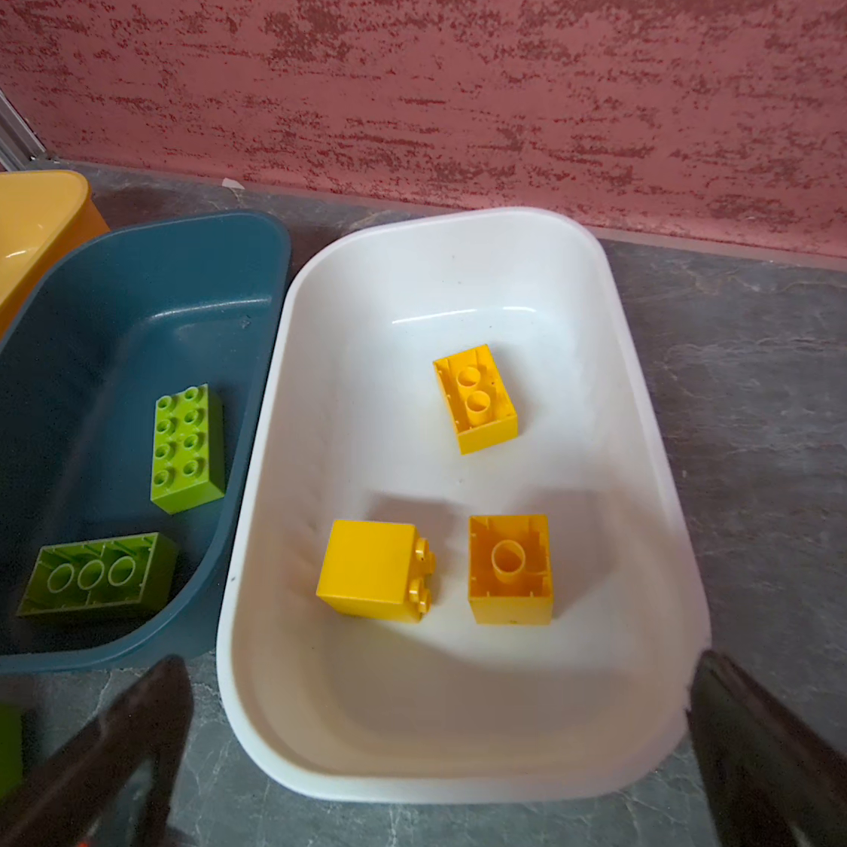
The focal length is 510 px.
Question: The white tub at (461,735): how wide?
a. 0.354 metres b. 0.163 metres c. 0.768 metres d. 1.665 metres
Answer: b

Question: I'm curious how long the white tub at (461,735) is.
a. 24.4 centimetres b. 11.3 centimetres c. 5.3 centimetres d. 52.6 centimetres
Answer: a

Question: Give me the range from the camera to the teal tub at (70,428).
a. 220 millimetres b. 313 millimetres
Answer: b

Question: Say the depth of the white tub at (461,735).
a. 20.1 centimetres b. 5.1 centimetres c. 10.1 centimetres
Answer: a

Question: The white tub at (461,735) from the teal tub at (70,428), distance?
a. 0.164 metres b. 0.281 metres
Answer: b

